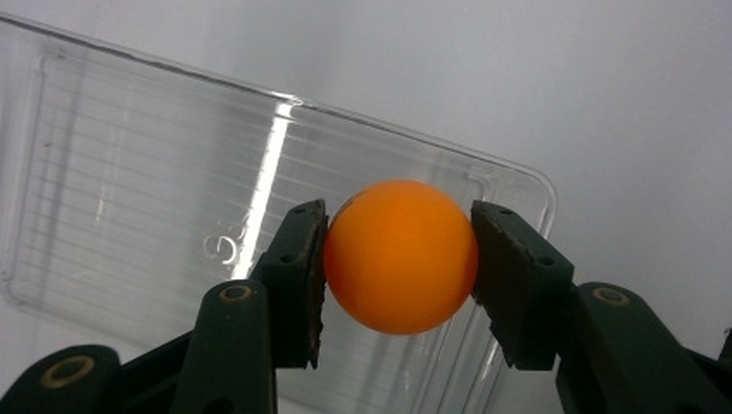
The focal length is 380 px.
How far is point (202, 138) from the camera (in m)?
0.199
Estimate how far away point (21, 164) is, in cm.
21.7
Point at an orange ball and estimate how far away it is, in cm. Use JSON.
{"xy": [399, 250], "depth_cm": 7.5}
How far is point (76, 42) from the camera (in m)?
0.204
